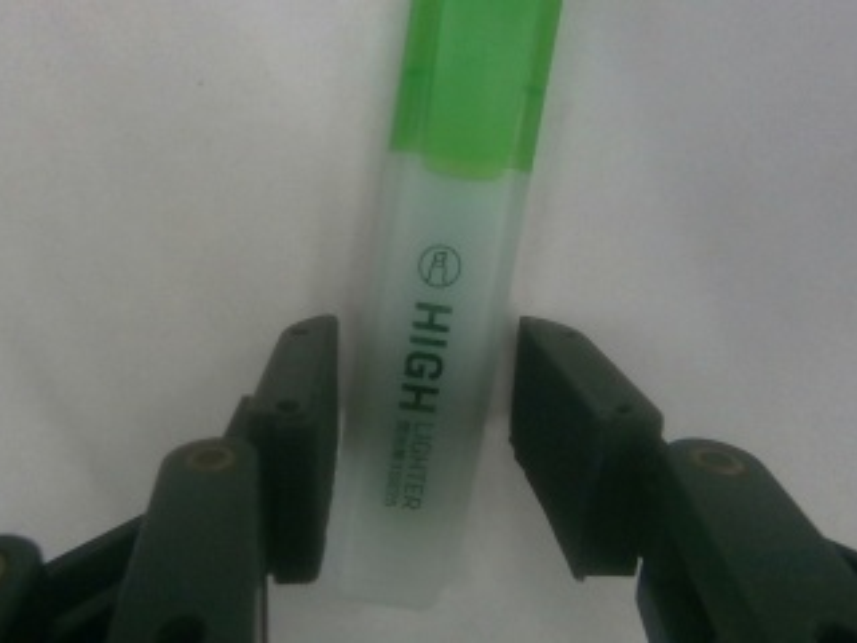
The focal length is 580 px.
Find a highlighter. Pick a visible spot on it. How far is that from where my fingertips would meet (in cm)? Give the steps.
Where the fingertips would meet: at (420, 355), depth ≈ 11.2 cm
Highlighter: at (448, 293), depth ≈ 9.1 cm
Forward = object depth − fingertip depth = 9.1 − 11.2 = -2.1 cm
Right of the fingertips ≈ 0.3 cm
Down from the fingertips ≈ -1.1 cm
Straight-line distance = √(forward² + right² + down²) = √((-2.1)² + 0.3² + (-1.1)²) = 2.4 cm
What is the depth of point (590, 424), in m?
0.07
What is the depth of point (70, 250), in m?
0.12
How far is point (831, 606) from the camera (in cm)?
4.8
